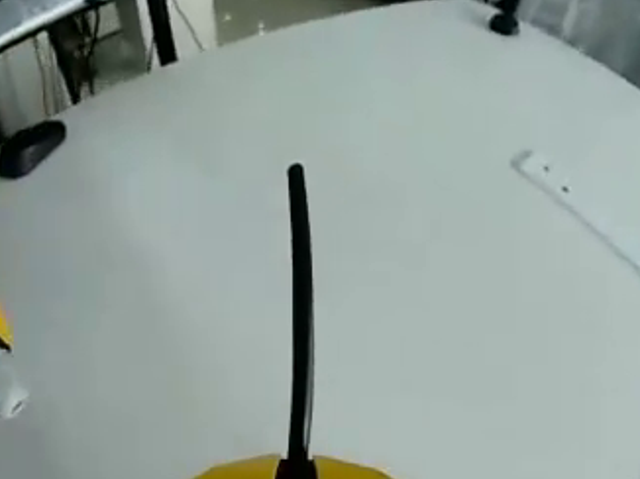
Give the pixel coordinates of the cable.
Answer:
(299, 340)

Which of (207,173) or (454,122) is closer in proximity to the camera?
(207,173)

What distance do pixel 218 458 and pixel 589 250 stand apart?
0.376 m

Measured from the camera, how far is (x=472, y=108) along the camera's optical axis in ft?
1.646

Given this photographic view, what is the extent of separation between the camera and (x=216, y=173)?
38.8 cm

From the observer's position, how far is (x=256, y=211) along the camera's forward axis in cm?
35.7

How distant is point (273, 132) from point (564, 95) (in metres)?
0.496

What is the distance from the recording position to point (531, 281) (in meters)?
0.323

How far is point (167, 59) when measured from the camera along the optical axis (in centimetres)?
65.7

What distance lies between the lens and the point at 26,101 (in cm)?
138.5

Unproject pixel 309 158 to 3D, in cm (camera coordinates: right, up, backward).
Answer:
(-1.0, 8.1, -40.9)

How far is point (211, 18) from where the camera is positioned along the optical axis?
181.9 cm

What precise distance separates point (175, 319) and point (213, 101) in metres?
0.301

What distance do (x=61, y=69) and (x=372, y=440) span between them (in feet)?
5.288

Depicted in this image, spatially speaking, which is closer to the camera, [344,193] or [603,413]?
[603,413]

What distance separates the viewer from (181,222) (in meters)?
0.345

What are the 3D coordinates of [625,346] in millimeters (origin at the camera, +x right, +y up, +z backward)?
(270, -88, -283)

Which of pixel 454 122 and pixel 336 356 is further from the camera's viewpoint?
pixel 454 122
